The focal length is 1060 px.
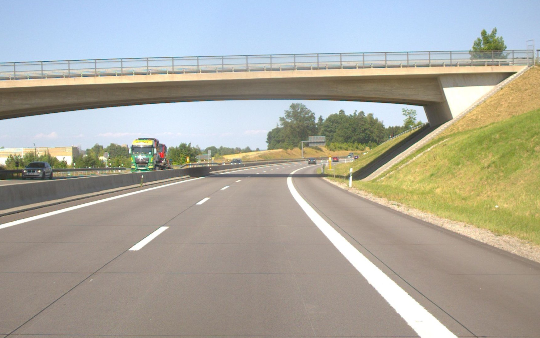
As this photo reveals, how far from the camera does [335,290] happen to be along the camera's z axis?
40.3 feet

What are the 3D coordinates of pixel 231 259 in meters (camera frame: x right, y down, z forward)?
(-0.57, 1.34, 15.73)

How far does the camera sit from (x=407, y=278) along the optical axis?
13607 millimetres

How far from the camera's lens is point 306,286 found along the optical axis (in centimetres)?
1257

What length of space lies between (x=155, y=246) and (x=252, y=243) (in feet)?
6.07

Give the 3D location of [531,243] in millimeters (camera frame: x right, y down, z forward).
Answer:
(4837, 1359, 19648)

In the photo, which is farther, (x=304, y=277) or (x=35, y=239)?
(x=35, y=239)

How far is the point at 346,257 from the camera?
16.4 m

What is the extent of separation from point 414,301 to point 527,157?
35.1 metres

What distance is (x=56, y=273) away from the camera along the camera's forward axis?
1373 centimetres

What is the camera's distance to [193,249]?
17.4m

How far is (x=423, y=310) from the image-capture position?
10644 millimetres

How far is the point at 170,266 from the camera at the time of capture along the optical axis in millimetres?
14728

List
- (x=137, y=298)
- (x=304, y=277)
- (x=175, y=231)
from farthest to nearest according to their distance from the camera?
(x=175, y=231), (x=304, y=277), (x=137, y=298)

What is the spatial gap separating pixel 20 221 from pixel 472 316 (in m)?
16.1

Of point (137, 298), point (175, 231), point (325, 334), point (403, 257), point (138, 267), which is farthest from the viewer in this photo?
point (175, 231)

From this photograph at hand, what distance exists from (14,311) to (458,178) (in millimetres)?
44534

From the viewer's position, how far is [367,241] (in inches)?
773

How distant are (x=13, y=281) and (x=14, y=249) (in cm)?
457

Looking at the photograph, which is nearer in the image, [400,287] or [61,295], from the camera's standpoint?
[61,295]

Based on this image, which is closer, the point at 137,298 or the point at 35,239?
the point at 137,298

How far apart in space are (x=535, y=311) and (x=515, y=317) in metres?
0.51

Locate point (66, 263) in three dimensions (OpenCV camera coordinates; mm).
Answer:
(-2891, 1330, 14994)
